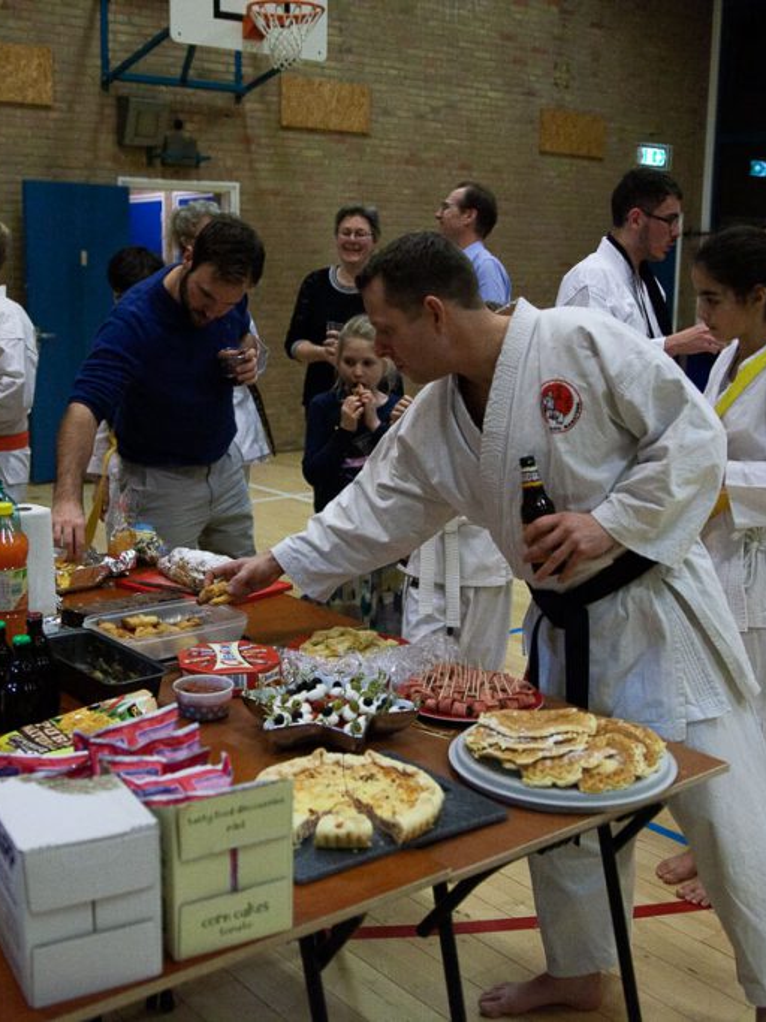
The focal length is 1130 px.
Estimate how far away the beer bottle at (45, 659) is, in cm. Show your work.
Edges: (38, 612), (49, 718)
Real size ≈ 18.9 cm
Size in the image = √((49 − 38)² + (718 − 612)²) = 107 px
Depth = focal length × real size / size in the image = 1130 × 18.9 / 107 = 199.6 cm
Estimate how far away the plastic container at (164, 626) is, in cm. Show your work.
Edges: (106, 636), (244, 613)
Real size ≈ 31.1 cm
Size in the image = √((244 − 106)² + (636 − 613)²) = 140 px
Depth = focal length × real size / size in the image = 1130 × 31.1 / 140 = 251.0 cm
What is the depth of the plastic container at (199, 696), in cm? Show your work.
Edges: (172, 688), (234, 688)
Real size ≈ 11.5 cm
Size in the image = 234 − 172 = 62 px
Depth = focal length × real size / size in the image = 1130 × 11.5 / 62 = 209.6 cm
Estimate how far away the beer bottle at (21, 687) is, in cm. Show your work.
Edges: (17, 634), (22, 727)
Real size ≈ 16.3 cm
Size in the image = √((22 − 17)² + (727 − 634)²) = 93 px
Depth = focal length × real size / size in the image = 1130 × 16.3 / 93 = 198.1 cm
